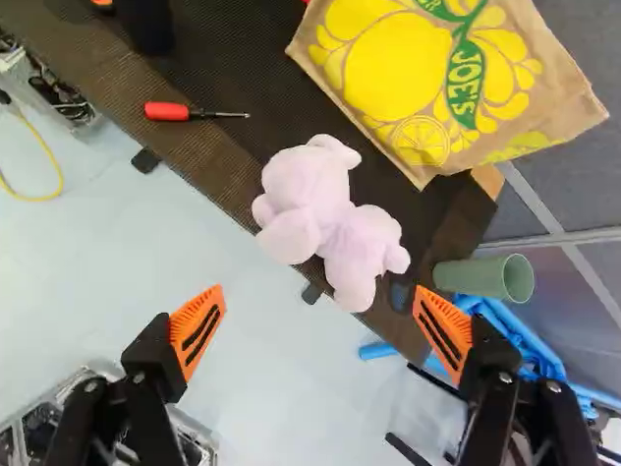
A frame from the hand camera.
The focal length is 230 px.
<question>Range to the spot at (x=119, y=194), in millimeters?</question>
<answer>894 millimeters</answer>
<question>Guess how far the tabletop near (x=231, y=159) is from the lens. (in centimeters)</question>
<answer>43.2 centimeters</answer>
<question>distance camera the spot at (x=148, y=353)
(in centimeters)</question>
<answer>11.0 centimeters</answer>
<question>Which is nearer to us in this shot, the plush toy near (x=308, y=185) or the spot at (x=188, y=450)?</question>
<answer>the plush toy near (x=308, y=185)</answer>
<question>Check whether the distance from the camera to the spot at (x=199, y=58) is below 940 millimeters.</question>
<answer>yes</answer>
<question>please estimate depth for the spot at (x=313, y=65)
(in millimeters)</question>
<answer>483 millimeters</answer>
